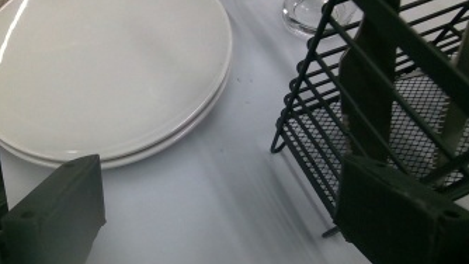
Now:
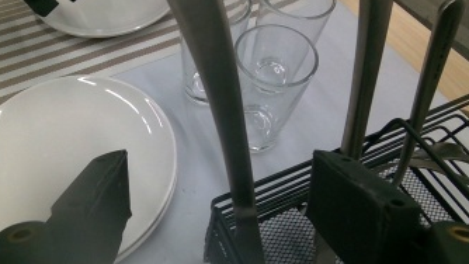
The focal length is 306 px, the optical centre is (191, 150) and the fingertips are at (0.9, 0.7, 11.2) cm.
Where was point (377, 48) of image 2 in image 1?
out of view
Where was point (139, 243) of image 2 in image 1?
[185, 132]
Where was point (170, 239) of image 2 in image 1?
[226, 129]
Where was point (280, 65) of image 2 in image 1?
out of view
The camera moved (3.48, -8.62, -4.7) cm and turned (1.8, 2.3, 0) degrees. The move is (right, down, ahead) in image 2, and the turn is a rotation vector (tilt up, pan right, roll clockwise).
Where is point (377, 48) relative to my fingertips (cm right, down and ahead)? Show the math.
Match in image 1: out of view, so can't triangulate
Estimated depth ≈ 13.5 cm
Right of the camera = (x - centre x) · depth / focal length = (377 - 191) · 13.5 / 306 = 8.2 cm
Down from the camera = (y - centre y) · depth / focal length = (48 - 150) · 13.5 / 306 = -4.5 cm
Offset = (right, down, depth) - fingertips = (8.2, -4.5, 13.5) - (0.9, 0.7, 11.2) = (7.3, -5.2, 2.3) cm
Would closing now pinch that exact spot? no
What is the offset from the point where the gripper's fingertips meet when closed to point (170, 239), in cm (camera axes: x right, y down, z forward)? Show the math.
Match in image 1: (226, 129)
Lens distortion: small
Corrected for the turn = (226, 129) rotated by (-1.8, -2.3, 0) degrees = (214, 139)
Parallax in y = 139 - 239 = -100 px
Pixels from centre = 139 - 150 = -11 px
Depth = (focal length · move down - pixels from centre · move ahead) / parallax = (306 · (-8.62) - (-11) · (-4.7)) / (-100) = (-2637.72 - 51.7) / (-100) = -2689.42 / (-100) = 26.9 cm
Right of the camera = (x - centre x) · depth / focal length = (170 - 191) · 26.9 / 306 = -1.8 cm
Down from the camera = (y - centre y) · depth / focal length = (239 - 150) · 26.9 / 306 = 7.8 cm
Offset = (right, down, depth) - fingertips = (-1.8, 7.8, 26.9) - (0.9, 0.7, 11.2) = (-2.7, 7.1, 15.7) cm
Would closing now pinch that exact spot? no
